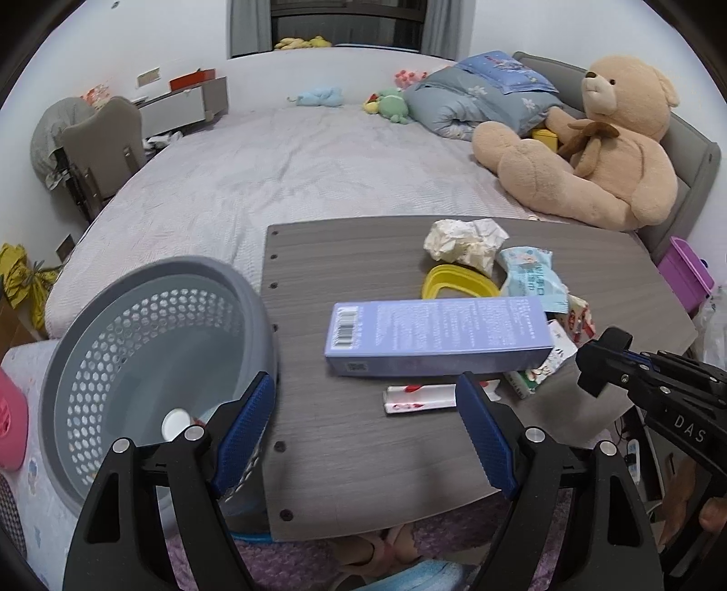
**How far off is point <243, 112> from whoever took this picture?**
approximately 48.5 inches

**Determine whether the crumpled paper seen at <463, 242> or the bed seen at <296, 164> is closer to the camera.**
the crumpled paper

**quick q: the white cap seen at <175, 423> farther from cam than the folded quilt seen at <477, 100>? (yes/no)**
no

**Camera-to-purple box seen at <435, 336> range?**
approximately 6.7 inches

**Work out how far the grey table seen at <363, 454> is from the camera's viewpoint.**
approximately 6.5 inches

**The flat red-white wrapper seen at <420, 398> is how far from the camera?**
approximately 7.1 inches

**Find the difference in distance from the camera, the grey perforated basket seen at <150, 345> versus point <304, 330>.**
approximately 2.0 inches

